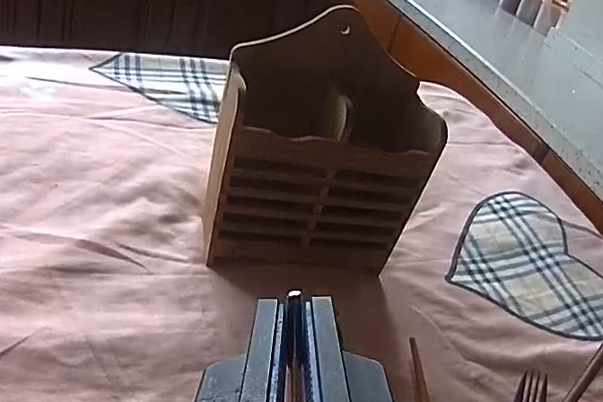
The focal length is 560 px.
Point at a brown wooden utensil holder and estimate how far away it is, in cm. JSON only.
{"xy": [319, 177], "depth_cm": 36.4}
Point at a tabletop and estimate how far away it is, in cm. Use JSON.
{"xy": [28, 229], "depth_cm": 36.5}
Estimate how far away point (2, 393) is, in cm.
25.9
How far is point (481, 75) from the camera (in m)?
0.81
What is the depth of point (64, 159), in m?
0.44
